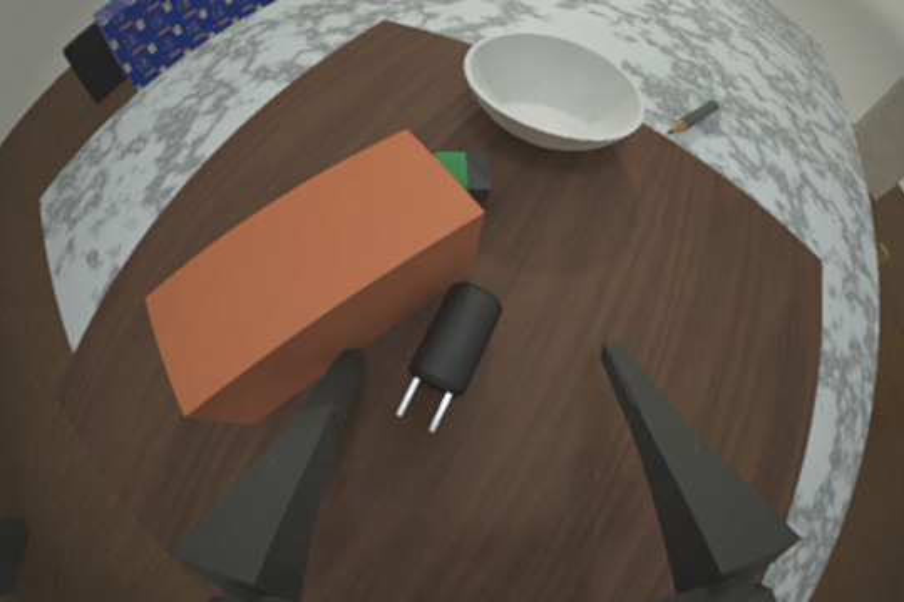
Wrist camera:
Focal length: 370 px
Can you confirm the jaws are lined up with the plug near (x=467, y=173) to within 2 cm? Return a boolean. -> false
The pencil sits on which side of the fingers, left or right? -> right
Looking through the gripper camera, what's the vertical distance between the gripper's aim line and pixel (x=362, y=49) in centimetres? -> up 13.8 cm
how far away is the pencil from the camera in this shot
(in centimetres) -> 21.4 cm
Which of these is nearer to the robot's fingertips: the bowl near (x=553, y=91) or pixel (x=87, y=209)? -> the bowl
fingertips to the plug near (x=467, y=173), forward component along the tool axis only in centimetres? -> 6.1 cm
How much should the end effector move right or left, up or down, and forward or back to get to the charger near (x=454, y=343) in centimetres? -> left 1.0 cm; up 0.8 cm; back 0.5 cm
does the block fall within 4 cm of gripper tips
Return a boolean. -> false
